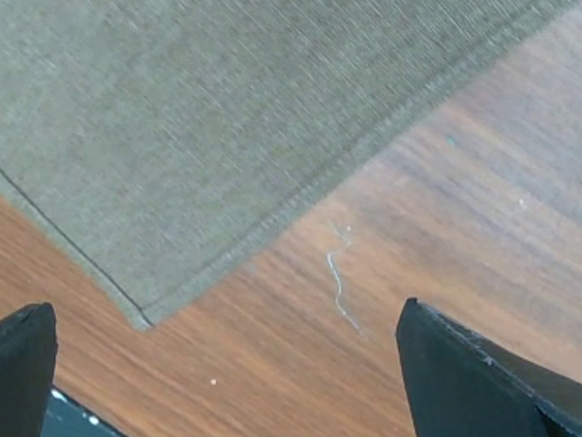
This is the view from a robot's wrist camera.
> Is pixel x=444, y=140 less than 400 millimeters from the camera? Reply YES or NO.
YES
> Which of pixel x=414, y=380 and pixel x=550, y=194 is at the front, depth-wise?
pixel x=414, y=380
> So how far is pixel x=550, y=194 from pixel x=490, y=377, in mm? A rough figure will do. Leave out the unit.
172
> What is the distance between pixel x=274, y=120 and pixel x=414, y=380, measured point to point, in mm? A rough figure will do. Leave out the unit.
144
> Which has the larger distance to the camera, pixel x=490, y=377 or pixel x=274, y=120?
pixel x=274, y=120
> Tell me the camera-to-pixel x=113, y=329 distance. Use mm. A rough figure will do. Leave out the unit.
324
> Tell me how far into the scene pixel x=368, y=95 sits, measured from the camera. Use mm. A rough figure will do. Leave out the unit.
250
